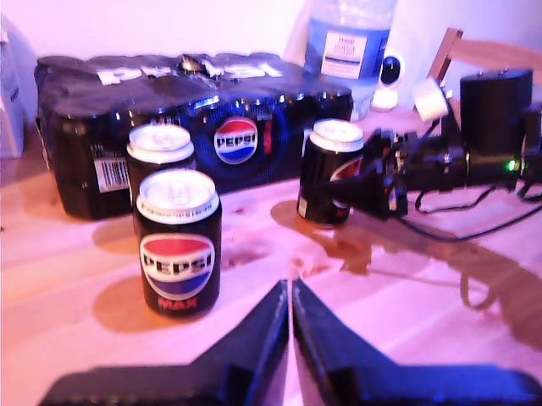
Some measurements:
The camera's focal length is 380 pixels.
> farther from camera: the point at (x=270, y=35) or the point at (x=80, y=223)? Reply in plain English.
The more distant is the point at (x=270, y=35).
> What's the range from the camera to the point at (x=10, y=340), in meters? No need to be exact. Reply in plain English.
0.29 m from the camera.
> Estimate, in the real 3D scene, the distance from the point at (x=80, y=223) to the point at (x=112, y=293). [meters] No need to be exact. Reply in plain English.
~0.12 m
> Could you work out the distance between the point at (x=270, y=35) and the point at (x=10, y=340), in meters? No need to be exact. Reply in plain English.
Around 0.63 m, point to point.
